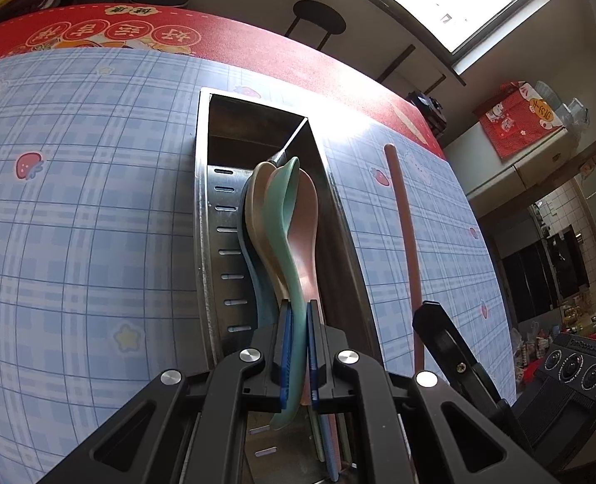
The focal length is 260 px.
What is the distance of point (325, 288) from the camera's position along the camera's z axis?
17.0 centimetres

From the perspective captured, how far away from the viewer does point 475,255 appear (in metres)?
0.37

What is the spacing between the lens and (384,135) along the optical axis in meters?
0.36

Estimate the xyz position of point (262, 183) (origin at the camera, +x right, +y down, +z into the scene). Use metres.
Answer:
(-0.022, -0.036, 0.154)

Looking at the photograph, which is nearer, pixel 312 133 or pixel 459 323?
pixel 312 133

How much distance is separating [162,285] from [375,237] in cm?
18.9

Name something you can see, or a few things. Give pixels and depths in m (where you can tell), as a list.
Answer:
- blue plaid tablecloth [71,213]
- metal utensil tray [206,197]
- chopstick [402,222]
- black stool [319,22]: 0.790 m
- green spoon [285,213]
- red mat [133,34]

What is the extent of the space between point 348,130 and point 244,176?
0.19m

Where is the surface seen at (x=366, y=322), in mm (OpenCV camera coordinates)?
(39, 46, 139)

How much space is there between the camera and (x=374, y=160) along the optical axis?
30.6 cm

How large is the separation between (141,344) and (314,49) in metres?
0.54

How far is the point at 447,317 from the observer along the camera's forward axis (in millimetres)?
112

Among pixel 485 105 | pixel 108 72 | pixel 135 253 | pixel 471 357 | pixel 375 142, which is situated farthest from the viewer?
pixel 485 105

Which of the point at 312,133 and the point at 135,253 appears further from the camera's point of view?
the point at 312,133

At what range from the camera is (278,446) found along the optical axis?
118mm

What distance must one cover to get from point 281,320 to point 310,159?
13.1 centimetres

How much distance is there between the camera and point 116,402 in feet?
0.29

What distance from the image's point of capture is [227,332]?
13.6 centimetres
